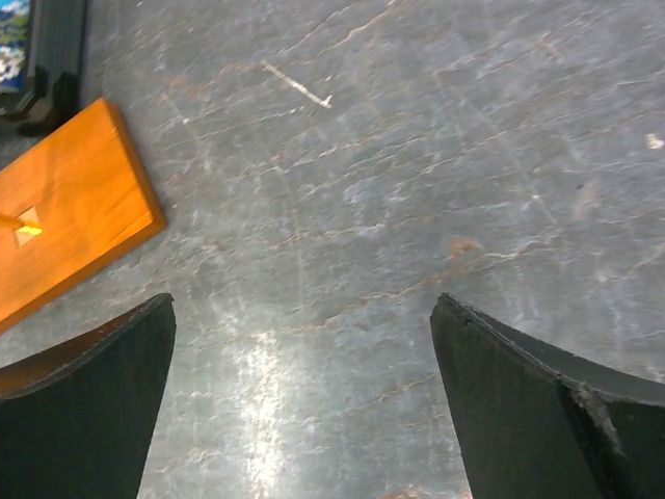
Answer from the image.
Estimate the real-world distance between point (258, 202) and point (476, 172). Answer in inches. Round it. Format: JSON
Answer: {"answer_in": 6}
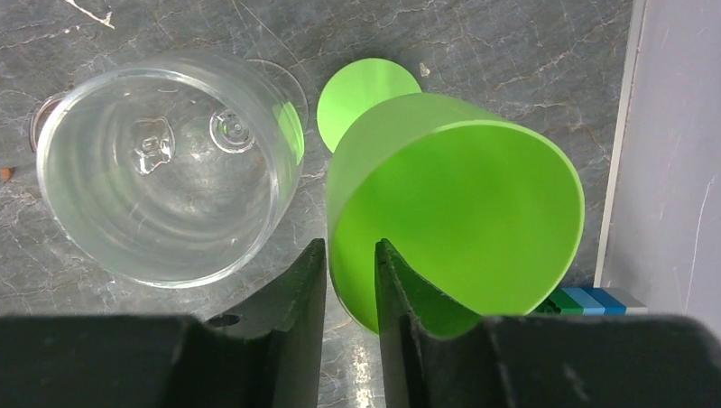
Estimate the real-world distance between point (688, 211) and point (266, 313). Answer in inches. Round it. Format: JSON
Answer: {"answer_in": 14}
